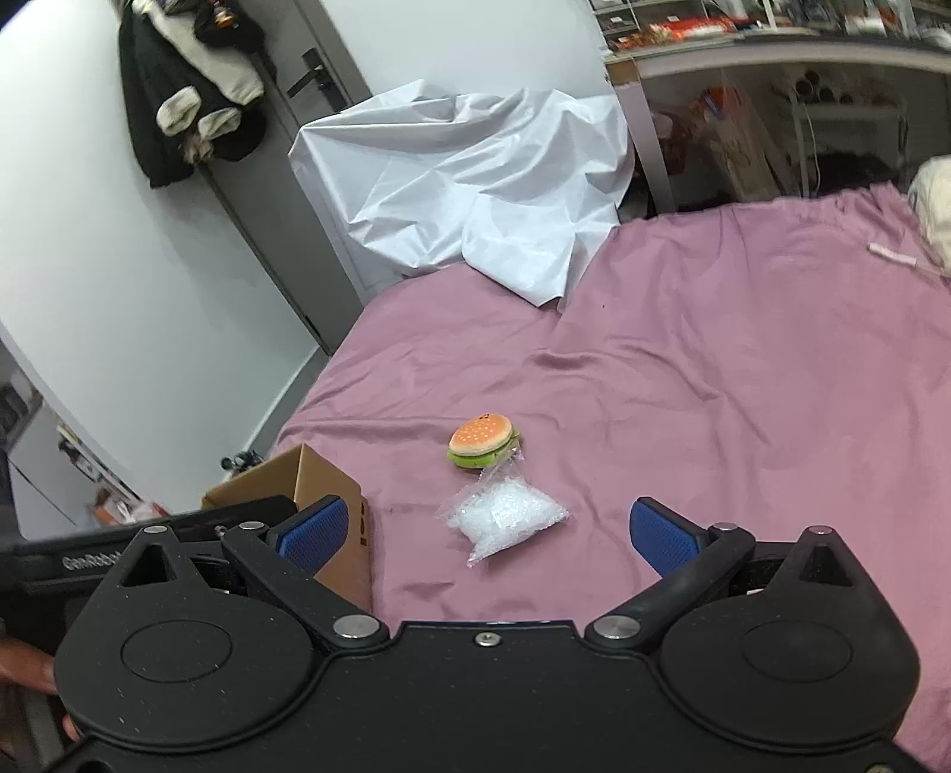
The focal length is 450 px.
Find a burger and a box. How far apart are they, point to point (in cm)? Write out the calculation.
Burger: pixel (482, 441), depth ≈ 35.7 cm
Box: pixel (333, 483), depth ≈ 35.7 cm
Difference across the image ≈ 13.3 cm
Depth difference = 35.7 - 35.7 = 0.0 cm
Distance = √(difference across the image² + depth difference²) = √(13.3² + 0.0²) = 13.3 cm
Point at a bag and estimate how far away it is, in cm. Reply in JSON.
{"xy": [504, 517], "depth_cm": 29.7}
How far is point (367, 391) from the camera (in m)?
0.547
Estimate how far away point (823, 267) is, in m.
0.355
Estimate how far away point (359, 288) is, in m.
0.934
